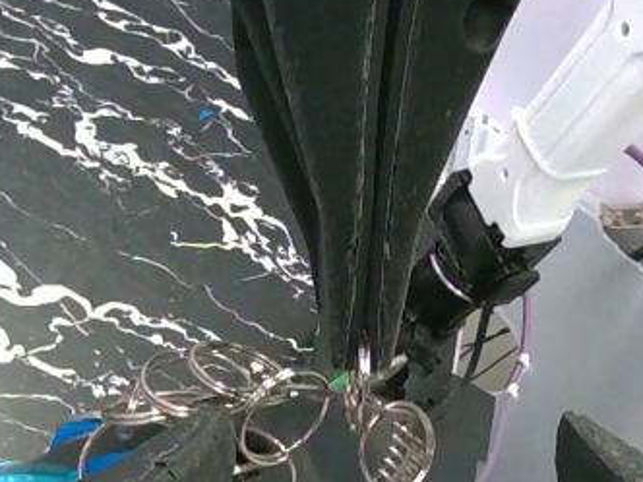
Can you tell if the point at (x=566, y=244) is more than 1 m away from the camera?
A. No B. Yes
A
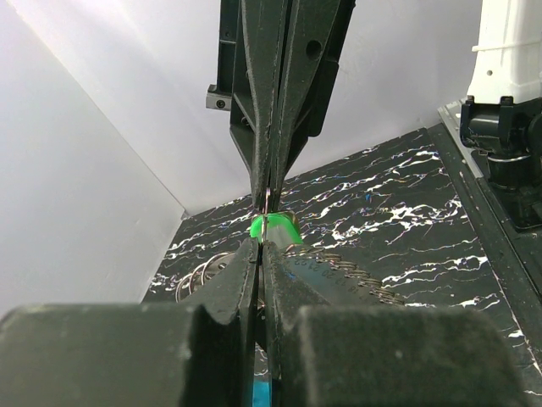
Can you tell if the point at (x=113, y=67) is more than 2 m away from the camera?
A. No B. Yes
A
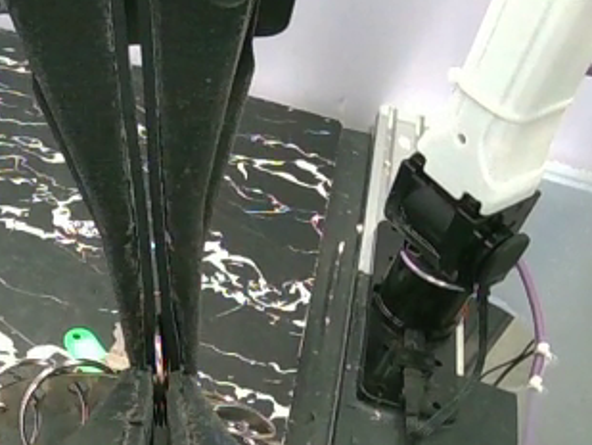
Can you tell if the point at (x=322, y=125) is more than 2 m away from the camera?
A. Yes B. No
B
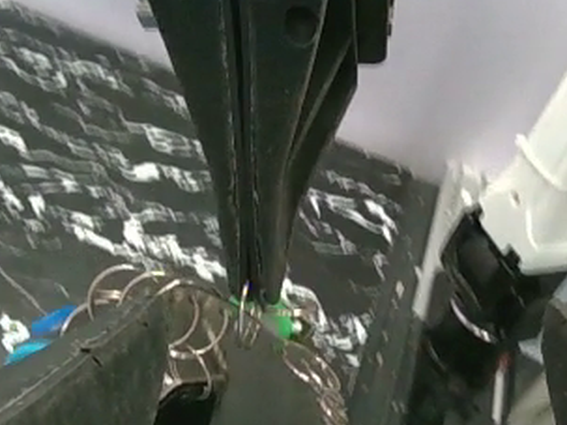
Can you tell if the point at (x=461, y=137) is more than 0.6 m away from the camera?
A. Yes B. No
A
